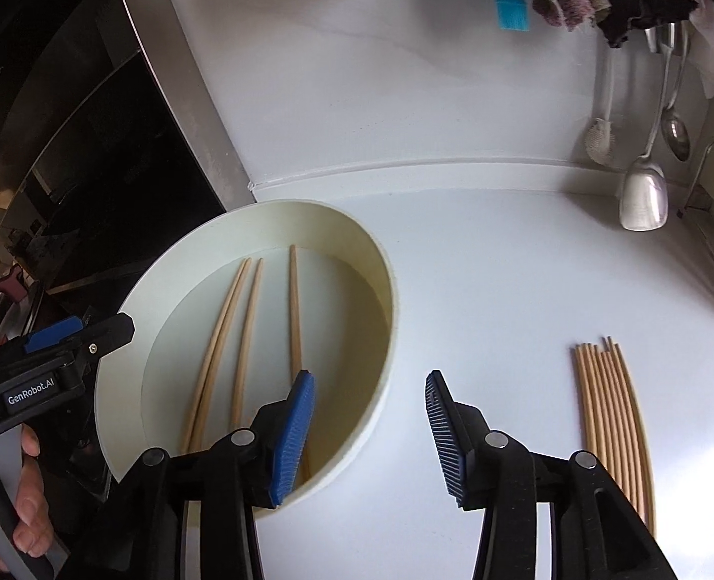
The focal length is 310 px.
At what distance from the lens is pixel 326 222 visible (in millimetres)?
271

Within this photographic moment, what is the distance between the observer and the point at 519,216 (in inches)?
12.61

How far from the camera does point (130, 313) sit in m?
0.263

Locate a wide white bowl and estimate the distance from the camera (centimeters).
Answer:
[391, 288], 18.9 centimeters

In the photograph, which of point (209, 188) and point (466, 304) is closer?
point (466, 304)

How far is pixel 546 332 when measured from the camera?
0.229 m

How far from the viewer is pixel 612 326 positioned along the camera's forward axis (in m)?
0.212

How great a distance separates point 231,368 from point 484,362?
0.696 feet

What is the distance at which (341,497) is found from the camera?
7.26 inches

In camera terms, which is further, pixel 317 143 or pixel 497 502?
pixel 317 143

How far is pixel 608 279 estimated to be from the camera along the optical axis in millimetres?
243

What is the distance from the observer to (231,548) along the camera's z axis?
1.53 inches

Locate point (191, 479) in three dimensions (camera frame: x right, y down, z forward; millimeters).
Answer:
(-44, 48, 61)

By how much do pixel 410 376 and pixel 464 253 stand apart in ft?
0.470

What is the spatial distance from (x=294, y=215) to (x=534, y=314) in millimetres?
241

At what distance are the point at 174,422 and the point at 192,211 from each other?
0.847 ft

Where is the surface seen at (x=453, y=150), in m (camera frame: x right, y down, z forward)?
(0.117, -0.175, 0.342)

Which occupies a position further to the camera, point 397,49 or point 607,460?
point 397,49
